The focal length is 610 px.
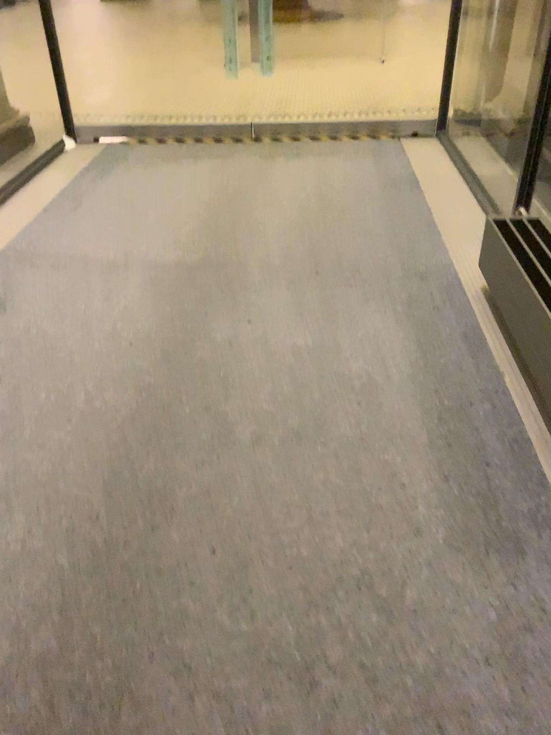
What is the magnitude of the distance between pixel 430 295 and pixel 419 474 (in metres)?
1.04

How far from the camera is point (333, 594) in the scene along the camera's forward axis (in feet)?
4.46

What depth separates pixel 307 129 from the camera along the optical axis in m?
4.65

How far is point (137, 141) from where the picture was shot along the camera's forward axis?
184 inches

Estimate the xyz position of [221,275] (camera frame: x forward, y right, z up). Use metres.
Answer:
(2.71, -0.24, 0.37)

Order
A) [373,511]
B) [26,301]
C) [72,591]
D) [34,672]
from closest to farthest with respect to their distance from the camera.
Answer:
[34,672], [72,591], [373,511], [26,301]

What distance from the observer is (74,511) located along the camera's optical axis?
5.21 ft

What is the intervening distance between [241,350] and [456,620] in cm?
119

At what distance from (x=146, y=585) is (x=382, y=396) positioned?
0.93 metres

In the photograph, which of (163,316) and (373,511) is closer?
(373,511)

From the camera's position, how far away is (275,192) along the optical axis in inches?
142

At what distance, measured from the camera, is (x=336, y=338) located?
2244 mm

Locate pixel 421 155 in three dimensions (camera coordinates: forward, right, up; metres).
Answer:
(4.12, 1.00, 1.39)

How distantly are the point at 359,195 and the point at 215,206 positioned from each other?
836 millimetres

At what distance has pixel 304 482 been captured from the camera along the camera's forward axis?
165 centimetres

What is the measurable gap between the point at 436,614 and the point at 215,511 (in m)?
0.59

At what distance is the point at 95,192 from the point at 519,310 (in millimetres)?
2732

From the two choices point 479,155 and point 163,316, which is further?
point 479,155

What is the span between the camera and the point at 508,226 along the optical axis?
231 centimetres

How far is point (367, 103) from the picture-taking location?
195 inches

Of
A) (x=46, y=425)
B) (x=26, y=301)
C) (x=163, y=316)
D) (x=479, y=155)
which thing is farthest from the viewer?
(x=479, y=155)

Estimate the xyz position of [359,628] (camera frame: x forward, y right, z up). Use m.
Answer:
(1.29, 0.18, -0.57)

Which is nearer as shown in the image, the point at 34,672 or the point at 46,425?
the point at 34,672
